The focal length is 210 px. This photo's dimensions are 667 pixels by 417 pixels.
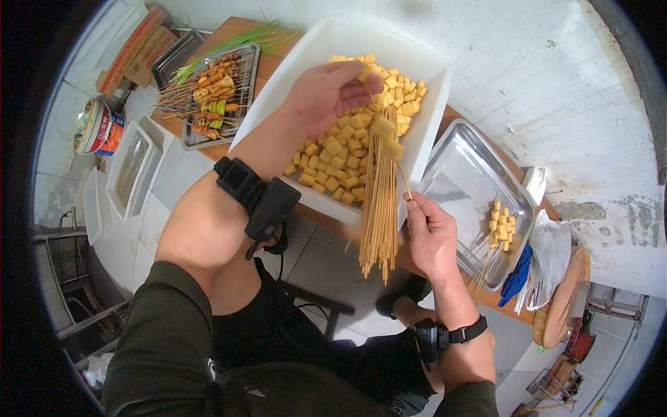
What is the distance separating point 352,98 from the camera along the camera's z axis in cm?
26.3

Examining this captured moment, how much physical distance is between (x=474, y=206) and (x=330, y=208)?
39.2 cm

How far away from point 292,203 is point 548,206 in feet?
2.738

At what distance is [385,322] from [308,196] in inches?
25.64

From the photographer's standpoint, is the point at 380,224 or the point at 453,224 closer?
the point at 453,224

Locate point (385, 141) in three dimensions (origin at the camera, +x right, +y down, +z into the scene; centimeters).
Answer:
(3.8, -9.1, 27.3)

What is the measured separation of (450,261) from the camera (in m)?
0.266

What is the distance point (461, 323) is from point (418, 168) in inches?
10.40

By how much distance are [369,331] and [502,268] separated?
1.767 feet

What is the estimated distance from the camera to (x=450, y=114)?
0.522 metres

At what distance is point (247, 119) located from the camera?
12.37 inches

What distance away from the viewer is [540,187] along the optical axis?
1.598ft

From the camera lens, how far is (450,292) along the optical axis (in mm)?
261

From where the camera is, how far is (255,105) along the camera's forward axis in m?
0.314

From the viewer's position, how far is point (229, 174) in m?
0.197

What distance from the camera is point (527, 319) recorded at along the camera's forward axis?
540 mm

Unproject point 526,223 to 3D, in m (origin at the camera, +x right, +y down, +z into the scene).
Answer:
(0.527, 0.044, 0.508)

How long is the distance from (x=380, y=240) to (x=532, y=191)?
0.534 meters

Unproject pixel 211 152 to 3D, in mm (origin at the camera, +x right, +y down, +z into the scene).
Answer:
(-347, -136, 410)
